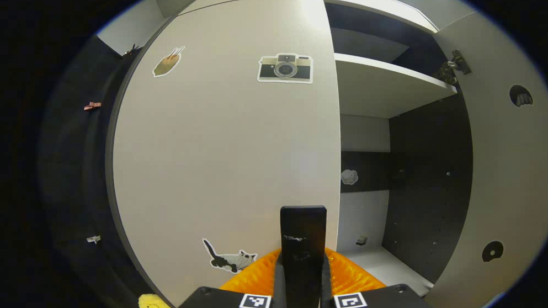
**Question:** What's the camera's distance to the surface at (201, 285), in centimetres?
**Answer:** That's 14.1 cm.

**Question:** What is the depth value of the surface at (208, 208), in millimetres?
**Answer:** That's 144 mm.

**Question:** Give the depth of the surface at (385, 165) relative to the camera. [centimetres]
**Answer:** It's roughly 41.5 cm from the lens.

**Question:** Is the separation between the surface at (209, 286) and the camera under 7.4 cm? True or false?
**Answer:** False.

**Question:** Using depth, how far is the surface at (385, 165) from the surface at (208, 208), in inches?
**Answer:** Roughly 17.9 in.

